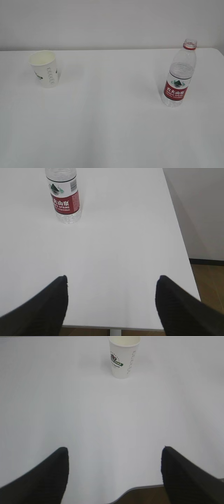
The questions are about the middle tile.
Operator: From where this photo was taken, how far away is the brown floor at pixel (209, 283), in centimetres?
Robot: approx. 126.8 cm
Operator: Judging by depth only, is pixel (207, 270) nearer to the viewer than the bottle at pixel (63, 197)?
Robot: no
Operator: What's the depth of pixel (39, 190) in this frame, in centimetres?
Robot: approx. 52.3 cm
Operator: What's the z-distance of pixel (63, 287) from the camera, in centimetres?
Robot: approx. 10.6 cm
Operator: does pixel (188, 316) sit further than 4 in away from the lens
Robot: no
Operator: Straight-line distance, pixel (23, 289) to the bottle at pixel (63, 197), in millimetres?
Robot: approx. 208 mm
